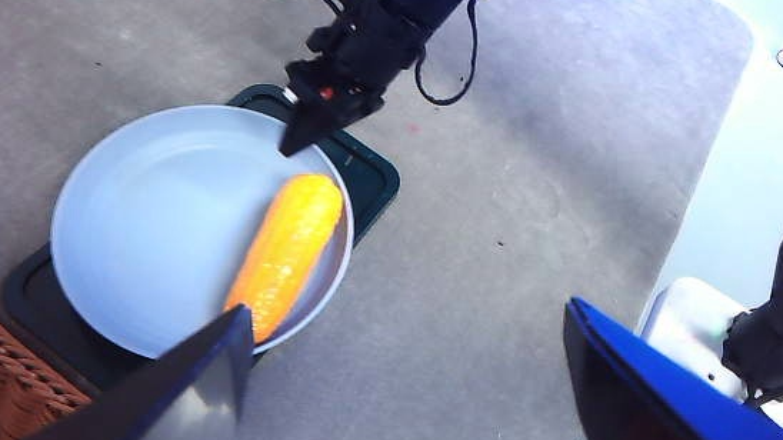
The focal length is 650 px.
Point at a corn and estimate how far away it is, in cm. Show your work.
Pixel: (303, 213)
Edges: (255, 239), (310, 269)
Span in pixels = √((310 − 255)² + (269 − 239)²) = 63 px
True span ≈ 4.6 cm
Depth = focal length × true span / span in pixels = 650 × 4.6 / 63 = 47.5 cm
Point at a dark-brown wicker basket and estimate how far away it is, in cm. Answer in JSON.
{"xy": [10, 395], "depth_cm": 35.9}
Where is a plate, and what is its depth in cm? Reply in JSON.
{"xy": [160, 209], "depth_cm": 49.2}
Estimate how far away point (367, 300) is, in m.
0.495
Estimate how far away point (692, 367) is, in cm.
52.9
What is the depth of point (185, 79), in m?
0.580
